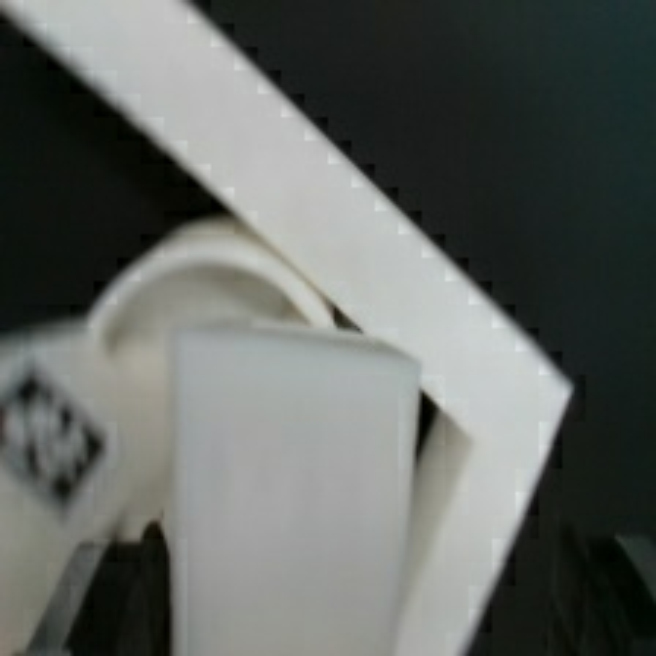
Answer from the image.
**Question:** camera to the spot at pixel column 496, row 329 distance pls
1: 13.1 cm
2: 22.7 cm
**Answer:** 1: 13.1 cm

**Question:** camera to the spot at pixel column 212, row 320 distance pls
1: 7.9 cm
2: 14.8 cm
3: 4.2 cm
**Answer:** 2: 14.8 cm

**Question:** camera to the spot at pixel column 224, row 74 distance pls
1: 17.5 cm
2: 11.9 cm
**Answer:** 2: 11.9 cm

